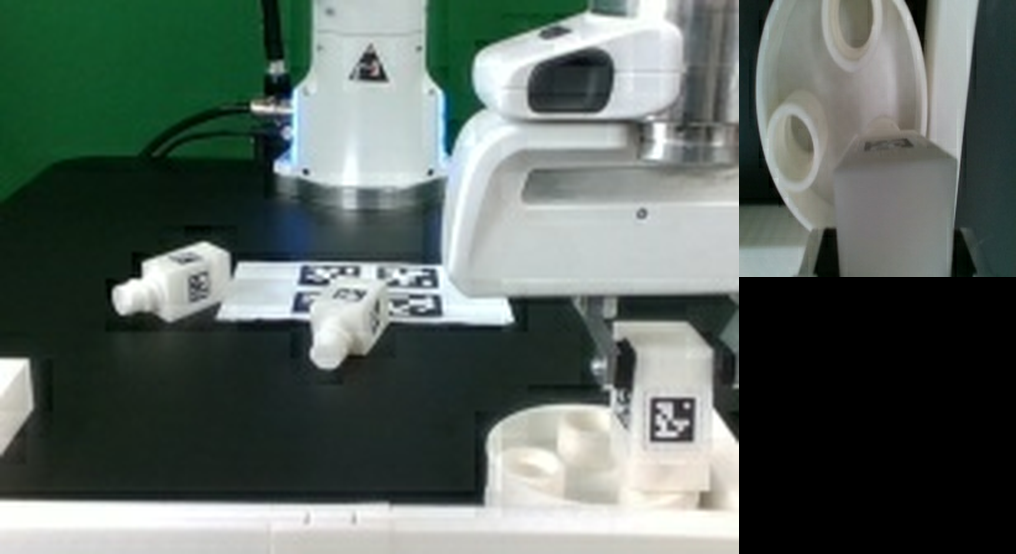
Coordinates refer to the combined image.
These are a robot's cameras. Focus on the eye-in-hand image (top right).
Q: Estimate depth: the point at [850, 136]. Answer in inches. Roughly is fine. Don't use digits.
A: Six inches.
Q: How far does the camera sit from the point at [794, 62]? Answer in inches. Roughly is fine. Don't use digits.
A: Five inches.
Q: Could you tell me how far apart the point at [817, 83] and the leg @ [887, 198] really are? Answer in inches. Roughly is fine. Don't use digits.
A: Four inches.
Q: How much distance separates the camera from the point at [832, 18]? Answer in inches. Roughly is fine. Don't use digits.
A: Four inches.
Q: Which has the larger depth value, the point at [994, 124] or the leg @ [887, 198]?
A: The point at [994, 124].
